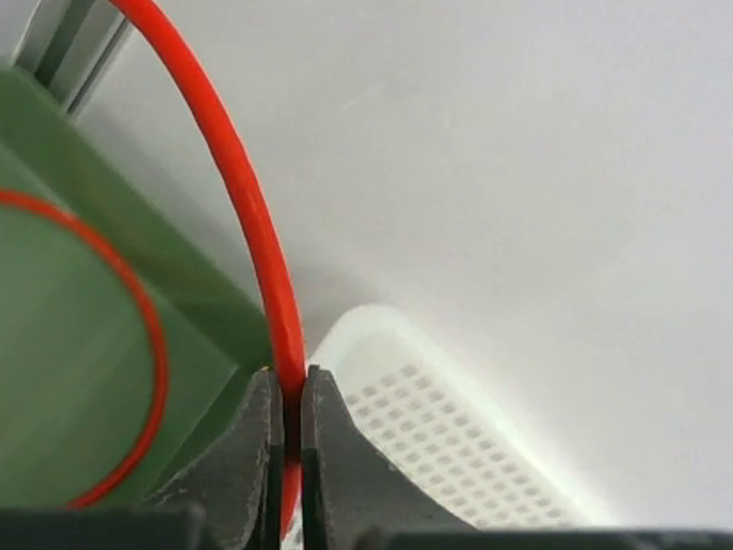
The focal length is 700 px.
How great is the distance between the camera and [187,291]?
0.377 m

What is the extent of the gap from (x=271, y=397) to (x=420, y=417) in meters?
0.265

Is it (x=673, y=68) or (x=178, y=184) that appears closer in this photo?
(x=673, y=68)

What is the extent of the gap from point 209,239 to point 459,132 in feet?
0.548

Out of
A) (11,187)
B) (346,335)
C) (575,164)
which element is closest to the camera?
(575,164)

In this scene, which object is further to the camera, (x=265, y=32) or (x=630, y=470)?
(x=630, y=470)

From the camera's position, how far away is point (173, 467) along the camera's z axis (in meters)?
0.350

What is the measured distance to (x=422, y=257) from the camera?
0.330 metres

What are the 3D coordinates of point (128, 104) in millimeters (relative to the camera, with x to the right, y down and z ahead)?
(-120, -86, 345)

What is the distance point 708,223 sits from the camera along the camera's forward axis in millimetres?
262

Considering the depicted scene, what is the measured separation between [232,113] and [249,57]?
0.106ft

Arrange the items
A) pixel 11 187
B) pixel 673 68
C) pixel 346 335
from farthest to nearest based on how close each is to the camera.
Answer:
pixel 11 187, pixel 346 335, pixel 673 68

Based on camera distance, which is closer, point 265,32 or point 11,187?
point 265,32

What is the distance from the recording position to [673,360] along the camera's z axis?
12.13 inches

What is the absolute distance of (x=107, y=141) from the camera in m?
0.369

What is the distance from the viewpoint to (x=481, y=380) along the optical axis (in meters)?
0.367

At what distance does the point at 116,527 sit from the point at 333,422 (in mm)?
78

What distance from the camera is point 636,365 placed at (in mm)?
319

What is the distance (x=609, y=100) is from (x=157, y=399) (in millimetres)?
257

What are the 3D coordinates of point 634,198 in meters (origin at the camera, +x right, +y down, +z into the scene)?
(0.098, -0.028, 0.267)

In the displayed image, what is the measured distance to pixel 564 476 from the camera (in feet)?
1.264

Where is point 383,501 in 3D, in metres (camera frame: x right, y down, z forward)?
(0.002, 0.026, 0.081)

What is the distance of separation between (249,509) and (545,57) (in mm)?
212
